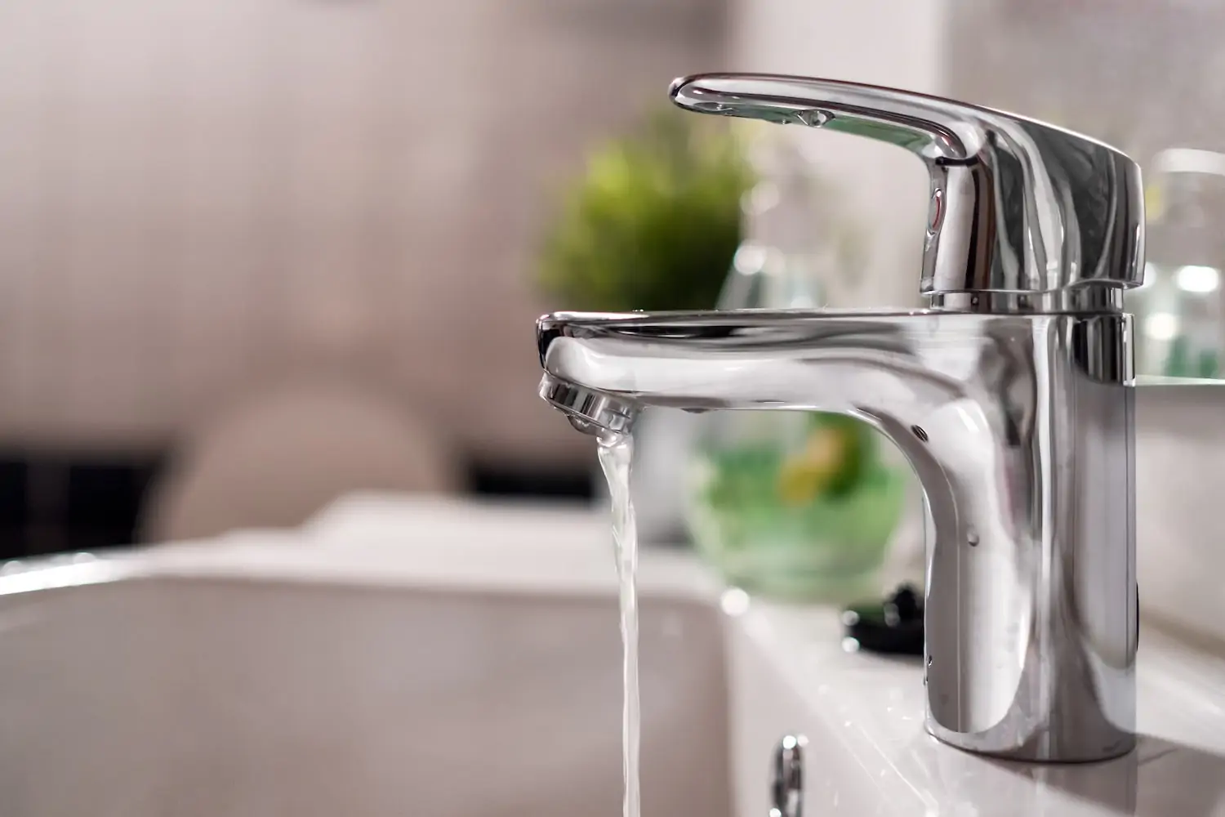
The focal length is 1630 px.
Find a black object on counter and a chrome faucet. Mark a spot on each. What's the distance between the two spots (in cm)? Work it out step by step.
Black object on counter: at (887, 623), depth ≈ 45.0 cm
Chrome faucet: at (948, 399), depth ≈ 36.5 cm
Offset across the image ≈ 6.2 cm
Depth offset = 45.0 − 36.5 = 8.5 cm
Distance = √(offset across the image² + depth offset²) = √(6.2² + 8.5²) = 10.5 cm
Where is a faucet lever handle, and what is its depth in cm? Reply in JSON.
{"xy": [977, 191], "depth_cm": 35.9}
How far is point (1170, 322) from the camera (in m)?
0.424
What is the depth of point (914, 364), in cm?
36.5
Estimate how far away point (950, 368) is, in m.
0.363
